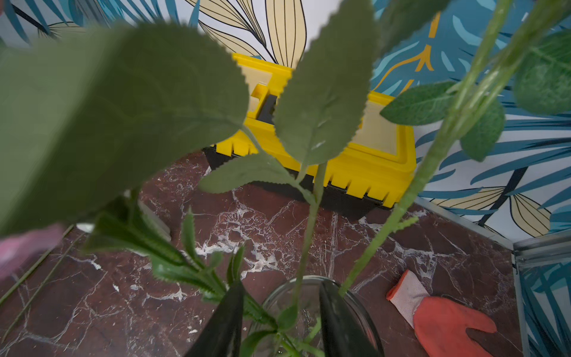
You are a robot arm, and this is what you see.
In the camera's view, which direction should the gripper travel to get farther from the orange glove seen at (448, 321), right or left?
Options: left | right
left
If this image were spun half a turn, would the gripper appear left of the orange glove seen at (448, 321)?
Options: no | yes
no
